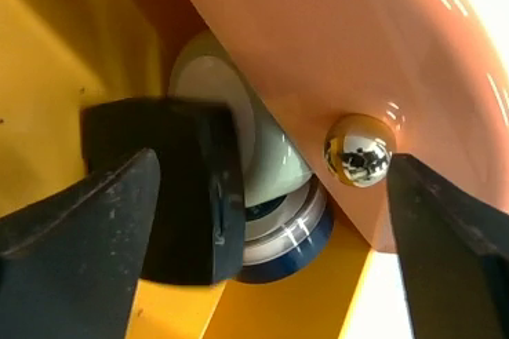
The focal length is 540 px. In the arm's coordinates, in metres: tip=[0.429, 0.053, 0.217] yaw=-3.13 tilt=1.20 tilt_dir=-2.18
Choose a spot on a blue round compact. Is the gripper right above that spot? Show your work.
Blue round compact: pixel (290, 226)
Where the gripper would land: (63, 142)
Error right in the image: about 0.067 m
Error up in the image: about -0.038 m
Image right, in the arm's axes = (cos(yaw), sin(yaw)) = (cos(-3.13), sin(-3.13)) = (-1.000, -0.012)
Image up, in the arm's axes = (-sin(yaw), cos(yaw)) = (0.012, -1.000)
Move = error right * image right + error up * image up = 0.067 * (-1.000, -0.012) + (-0.038) * (0.012, -1.000) = (-0.067, 0.037) m
Target = tip + move = (0.429, 0.053) + (-0.067, 0.037) = (0.362, 0.090) m
Length of the move = sqrt((-0.067)^2 + 0.037^2) = 0.077 m
Lined up (within 0.02 m)? 0.077 >= 0.02, so no
